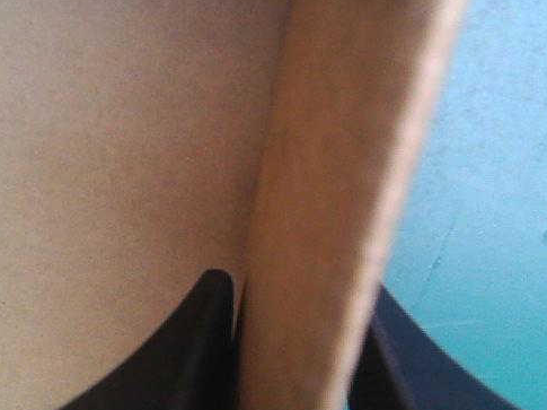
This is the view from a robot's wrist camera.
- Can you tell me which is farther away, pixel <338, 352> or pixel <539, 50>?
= pixel <539, 50>
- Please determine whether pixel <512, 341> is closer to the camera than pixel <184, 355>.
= No.
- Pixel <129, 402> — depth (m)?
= 0.07
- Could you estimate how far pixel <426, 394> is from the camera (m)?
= 0.08
